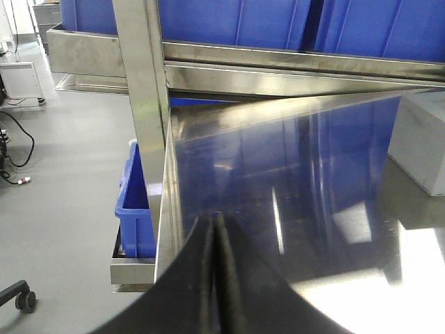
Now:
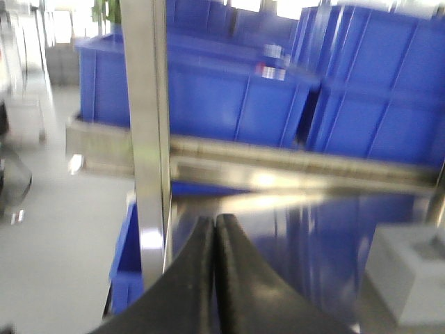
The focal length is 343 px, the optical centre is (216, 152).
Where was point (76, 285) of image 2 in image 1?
[87, 235]
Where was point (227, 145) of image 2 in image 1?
[227, 47]
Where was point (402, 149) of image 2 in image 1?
[421, 44]
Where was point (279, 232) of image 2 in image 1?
[289, 128]
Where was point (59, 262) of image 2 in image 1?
[69, 215]
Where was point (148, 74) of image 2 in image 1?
out of view
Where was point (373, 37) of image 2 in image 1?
out of view
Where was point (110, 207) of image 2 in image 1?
[115, 162]
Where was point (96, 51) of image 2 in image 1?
out of view
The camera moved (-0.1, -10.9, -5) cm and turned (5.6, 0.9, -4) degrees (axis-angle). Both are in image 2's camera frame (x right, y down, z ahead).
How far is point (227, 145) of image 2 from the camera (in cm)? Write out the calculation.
Match in image 1: (227, 47)
Lens distortion: small
Corrected for the turn = (227, 47) rotated by (-5.6, -0.9, 4) degrees = (227, 84)
Disparity in y = 84 - 145 = -61 px
Pixels from centre = 84 - 152 = -68 px
Depth = (focal length × move down - pixels from centre × move ahead) / disparity = (343 × (-10.9) - (-68) × (-5)) / (-61) = (-3738.7 - 340) / (-61) = -4078.7 / (-61) = 66.9 cm
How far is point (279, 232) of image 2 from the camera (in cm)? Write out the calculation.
Match in image 1: (289, 128)
Lens distortion: small
Corrected for the turn = (289, 128) rotated by (-5.6, -0.9, 4) degrees = (284, 167)
Disparity in y = 167 - 232 = -65 px
Pixels from centre = 167 - 152 = 15 px
Depth = (focal length × move down - pixels from centre × move ahead) / disparity = (343 × (-10.9) - 15 × (-5)) / (-65) = (-3738.7 - (-75)) / (-65) = -3663.7 / (-65) = 56.4 cm
